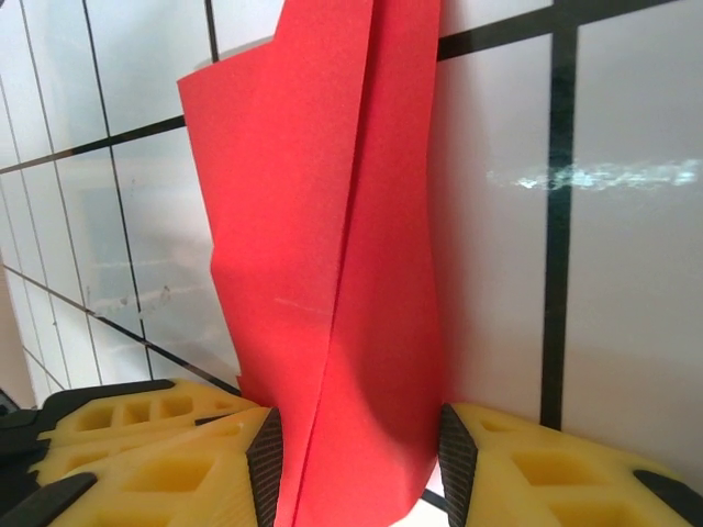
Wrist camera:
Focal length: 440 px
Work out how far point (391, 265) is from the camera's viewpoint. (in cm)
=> ~9.3 cm
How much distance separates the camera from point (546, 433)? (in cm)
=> ~7.4 cm
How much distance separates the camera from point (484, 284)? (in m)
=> ~0.084 m
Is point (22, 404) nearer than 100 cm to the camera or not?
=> yes
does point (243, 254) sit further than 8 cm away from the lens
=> yes
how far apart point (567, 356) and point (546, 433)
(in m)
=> ~0.014 m
